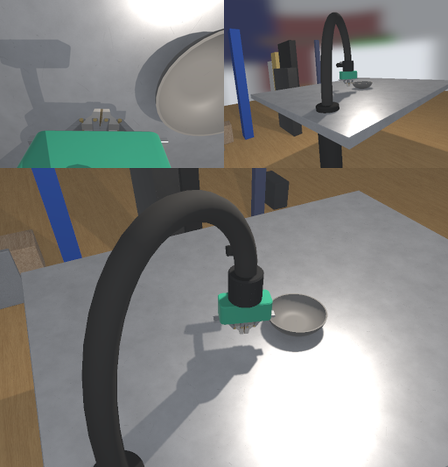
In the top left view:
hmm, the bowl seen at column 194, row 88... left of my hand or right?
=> right
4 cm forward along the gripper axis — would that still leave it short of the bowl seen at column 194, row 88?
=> Nope.
